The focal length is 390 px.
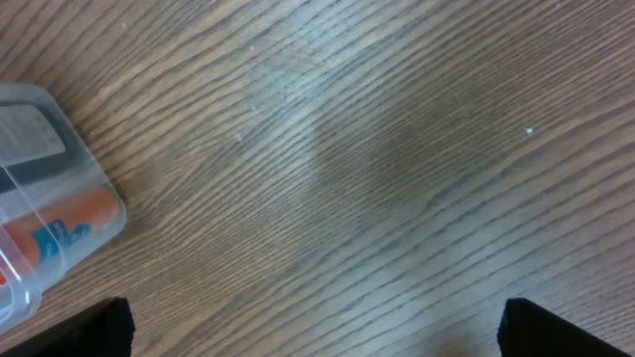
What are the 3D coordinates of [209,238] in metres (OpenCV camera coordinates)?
(-0.074, 0.041, 0.263)

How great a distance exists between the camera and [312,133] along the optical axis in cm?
23.4

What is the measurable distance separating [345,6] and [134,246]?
21.3cm

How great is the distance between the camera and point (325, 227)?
0.250 m

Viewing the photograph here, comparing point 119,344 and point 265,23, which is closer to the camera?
point 119,344

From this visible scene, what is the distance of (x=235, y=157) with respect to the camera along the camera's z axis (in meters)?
0.245

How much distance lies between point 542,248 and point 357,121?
136mm

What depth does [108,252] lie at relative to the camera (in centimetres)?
27.7

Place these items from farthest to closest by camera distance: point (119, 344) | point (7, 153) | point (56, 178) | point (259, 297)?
1. point (259, 297)
2. point (56, 178)
3. point (7, 153)
4. point (119, 344)

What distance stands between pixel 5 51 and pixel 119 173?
0.106m

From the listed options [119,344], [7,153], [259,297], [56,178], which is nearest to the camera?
[119,344]

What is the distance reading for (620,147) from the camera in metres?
0.214

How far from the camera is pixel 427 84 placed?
0.218m

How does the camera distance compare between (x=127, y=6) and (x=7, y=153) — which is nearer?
(x=7, y=153)

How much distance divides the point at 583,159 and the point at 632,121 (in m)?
0.030

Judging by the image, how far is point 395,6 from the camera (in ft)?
0.688

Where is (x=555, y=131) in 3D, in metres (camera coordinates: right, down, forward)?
(0.132, -0.026, 0.216)

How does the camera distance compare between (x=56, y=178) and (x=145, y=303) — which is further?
(x=145, y=303)

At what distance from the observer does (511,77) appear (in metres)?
0.212

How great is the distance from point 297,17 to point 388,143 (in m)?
0.089

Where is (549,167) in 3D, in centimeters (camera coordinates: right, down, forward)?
(13.3, -0.6, 22.2)

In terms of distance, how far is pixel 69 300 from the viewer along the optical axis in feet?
0.964

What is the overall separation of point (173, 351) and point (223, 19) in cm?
24.3
